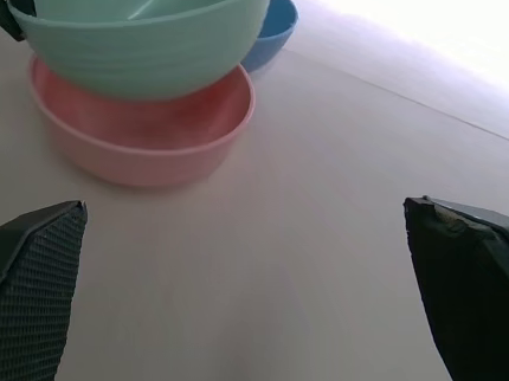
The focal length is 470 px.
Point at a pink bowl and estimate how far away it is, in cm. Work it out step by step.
Pixel: (167, 153)
Edge pixels: (45, 120), (244, 128)
Apparent span = √((244 − 45)² + (128 − 120)²) = 199 px
Actual span ≈ 11.1 cm
Distance = focal length × actual span / apparent span = 470 × 11.1 / 199 = 26.2 cm
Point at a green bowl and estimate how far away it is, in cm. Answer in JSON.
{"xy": [96, 39], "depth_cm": 20.4}
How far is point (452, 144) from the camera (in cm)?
38.7
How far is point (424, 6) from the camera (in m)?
0.583
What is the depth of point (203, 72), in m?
0.235
